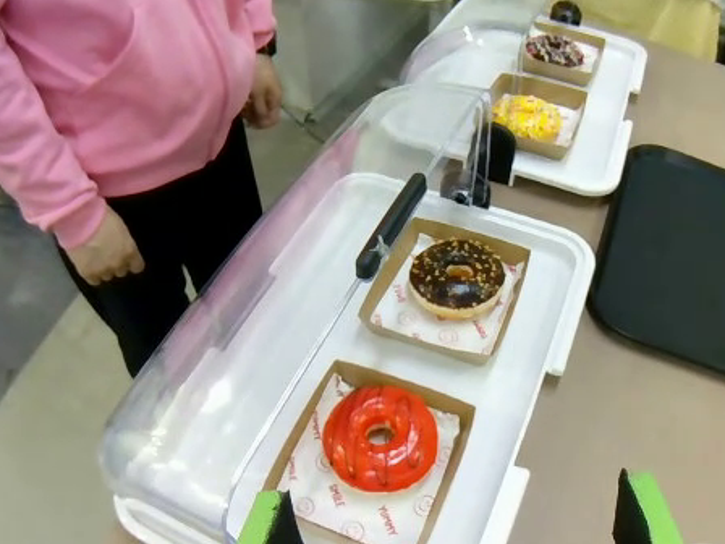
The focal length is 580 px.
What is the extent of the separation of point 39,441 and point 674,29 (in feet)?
6.937

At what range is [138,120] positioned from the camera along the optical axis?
638mm

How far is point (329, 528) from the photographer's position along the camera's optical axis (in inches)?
16.49

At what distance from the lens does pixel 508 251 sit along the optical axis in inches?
23.20

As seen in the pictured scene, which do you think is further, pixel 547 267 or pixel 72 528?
pixel 72 528

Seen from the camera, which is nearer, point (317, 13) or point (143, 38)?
point (143, 38)

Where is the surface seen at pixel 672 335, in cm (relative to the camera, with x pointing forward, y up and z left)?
(53.1, -5.9, -31.3)

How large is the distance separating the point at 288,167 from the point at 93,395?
1142 mm

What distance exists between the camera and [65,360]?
5.605ft

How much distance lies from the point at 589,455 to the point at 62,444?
5.029ft

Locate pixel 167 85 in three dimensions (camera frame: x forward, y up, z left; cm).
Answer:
(62.3, 21.5, 22.3)

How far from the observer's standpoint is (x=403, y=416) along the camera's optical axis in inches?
17.93

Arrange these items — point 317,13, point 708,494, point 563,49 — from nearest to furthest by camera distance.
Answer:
point 708,494 → point 563,49 → point 317,13

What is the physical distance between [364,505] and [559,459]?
17.1 cm

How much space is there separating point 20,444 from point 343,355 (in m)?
1.467

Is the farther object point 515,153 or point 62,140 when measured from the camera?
point 515,153

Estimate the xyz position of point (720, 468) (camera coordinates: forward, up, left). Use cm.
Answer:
(43.6, -17.2, -32.3)

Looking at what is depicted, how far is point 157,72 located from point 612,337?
22.08 inches

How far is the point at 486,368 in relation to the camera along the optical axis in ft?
1.708

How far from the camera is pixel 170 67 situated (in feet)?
2.024

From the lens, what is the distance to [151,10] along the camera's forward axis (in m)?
0.571

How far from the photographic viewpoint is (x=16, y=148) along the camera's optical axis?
538mm

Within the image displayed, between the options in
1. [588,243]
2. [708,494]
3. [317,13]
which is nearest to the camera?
[708,494]
